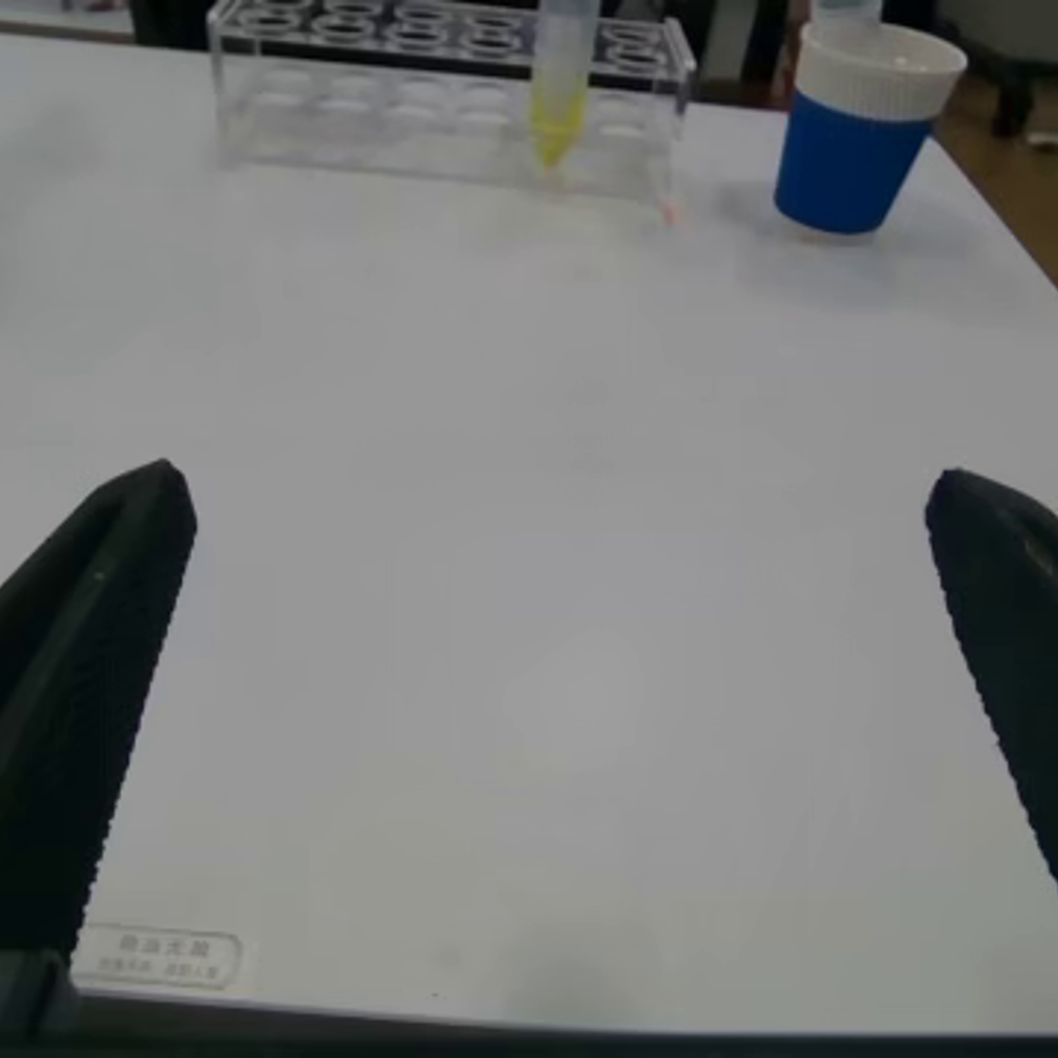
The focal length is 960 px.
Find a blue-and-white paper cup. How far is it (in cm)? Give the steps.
Pixel: (871, 92)
Opposite edges: (791, 117), (924, 140)
Size in the image = sqrt((924 - 791)^2 + (140 - 117)^2) = 135 px
Actual size ≈ 6.4 cm
Depth = focal length * actual size / size in the image = 960 * 6.4 / 135 = 45.5 cm
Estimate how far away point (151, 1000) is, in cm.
20.2
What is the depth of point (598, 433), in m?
0.363
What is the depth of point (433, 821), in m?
0.239
